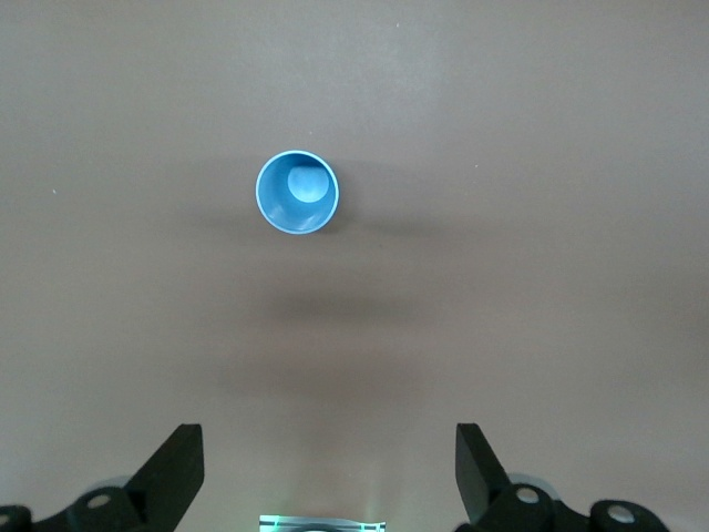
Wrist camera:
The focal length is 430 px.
How far is the blue cup from my fingertips (cm)? ~39.1cm
